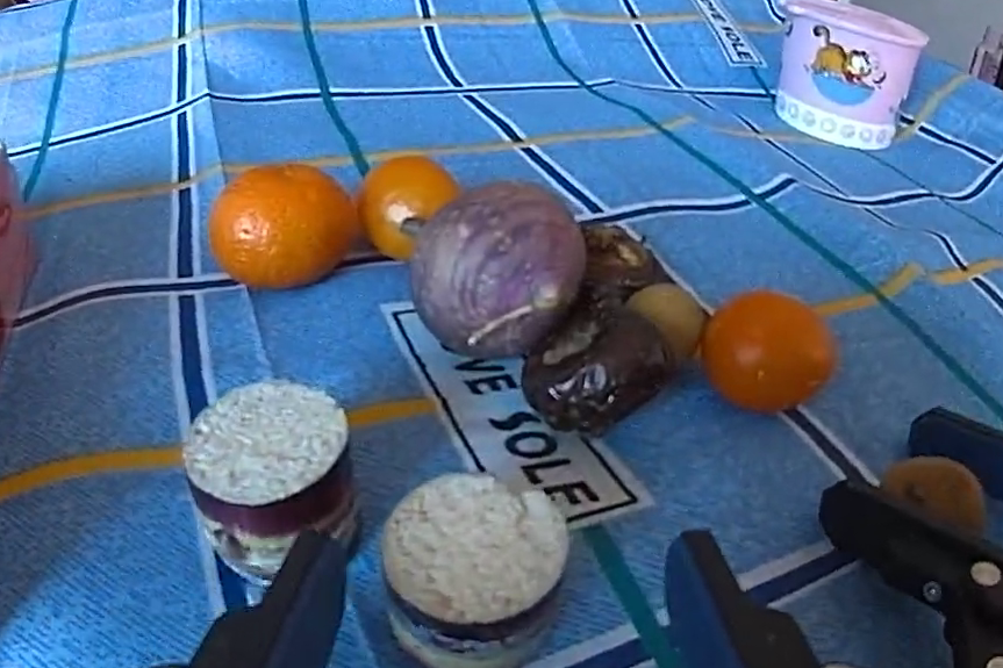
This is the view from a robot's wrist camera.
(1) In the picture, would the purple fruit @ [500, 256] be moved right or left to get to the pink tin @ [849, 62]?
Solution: right
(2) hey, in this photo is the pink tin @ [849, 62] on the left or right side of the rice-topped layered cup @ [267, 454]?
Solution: right
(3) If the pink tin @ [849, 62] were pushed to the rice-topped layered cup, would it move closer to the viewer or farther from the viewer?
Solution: closer
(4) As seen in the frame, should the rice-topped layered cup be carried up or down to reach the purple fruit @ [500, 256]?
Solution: up
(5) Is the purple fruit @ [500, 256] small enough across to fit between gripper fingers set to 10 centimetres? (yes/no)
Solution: yes
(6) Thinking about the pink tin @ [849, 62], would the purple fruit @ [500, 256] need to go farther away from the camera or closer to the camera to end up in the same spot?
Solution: farther
